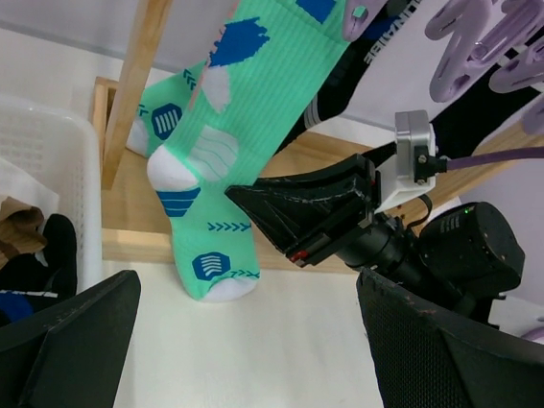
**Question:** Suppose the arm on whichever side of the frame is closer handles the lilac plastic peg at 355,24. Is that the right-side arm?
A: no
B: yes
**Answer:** B

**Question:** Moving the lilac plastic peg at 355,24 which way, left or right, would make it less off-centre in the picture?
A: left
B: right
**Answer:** A

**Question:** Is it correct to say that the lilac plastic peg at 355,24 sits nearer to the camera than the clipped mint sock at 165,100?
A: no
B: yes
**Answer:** B

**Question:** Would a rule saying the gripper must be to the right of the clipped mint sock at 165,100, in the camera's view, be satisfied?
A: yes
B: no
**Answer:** A

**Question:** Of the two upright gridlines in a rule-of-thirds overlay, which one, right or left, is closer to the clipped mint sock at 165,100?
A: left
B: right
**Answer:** A

